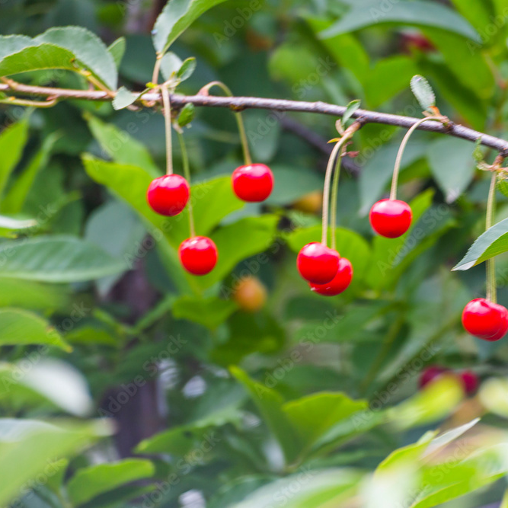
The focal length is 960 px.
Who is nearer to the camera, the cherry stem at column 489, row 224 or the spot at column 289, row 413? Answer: The cherry stem at column 489, row 224.
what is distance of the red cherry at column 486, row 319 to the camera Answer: 39.4 cm.
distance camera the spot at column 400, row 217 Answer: 39.7 cm.
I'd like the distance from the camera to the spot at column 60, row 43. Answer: 39.7 cm.
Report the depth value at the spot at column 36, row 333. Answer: 39.2 cm.
